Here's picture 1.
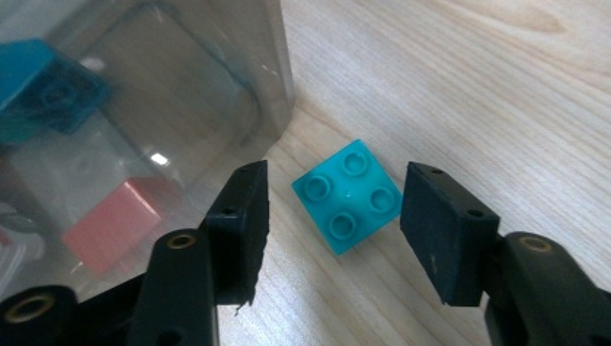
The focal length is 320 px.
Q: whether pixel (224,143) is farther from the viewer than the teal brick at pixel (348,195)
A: yes
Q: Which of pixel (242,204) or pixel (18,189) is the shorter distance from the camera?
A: pixel (242,204)
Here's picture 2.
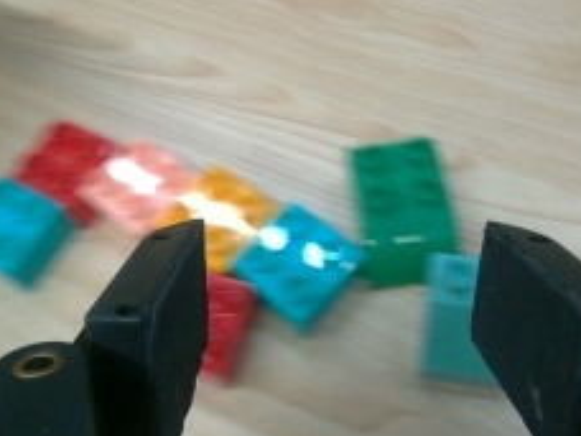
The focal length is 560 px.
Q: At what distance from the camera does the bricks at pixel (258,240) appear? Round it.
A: ~18 cm
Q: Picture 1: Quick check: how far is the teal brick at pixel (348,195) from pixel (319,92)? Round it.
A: ~5 cm
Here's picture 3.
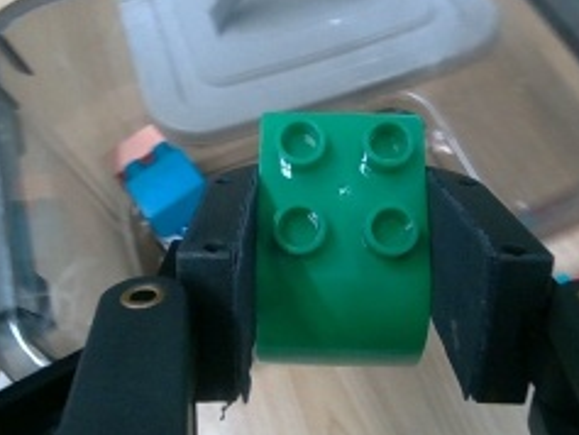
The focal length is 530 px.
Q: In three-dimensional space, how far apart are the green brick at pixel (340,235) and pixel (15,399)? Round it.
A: ~6 cm
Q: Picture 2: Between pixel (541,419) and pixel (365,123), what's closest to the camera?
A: pixel (541,419)
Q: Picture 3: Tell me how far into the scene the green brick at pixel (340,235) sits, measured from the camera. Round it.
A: ~11 cm
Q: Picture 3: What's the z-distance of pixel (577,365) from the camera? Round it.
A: ~6 cm
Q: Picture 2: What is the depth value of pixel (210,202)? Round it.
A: ~19 cm
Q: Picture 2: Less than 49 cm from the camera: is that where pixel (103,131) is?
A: yes
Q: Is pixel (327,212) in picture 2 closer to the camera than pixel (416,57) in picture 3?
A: yes
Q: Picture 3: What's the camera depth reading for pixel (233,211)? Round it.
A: ~9 cm
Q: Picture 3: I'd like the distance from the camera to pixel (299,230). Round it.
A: ~11 cm
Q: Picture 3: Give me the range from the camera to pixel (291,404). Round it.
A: ~26 cm
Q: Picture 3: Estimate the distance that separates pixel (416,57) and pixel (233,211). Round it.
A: ~28 cm
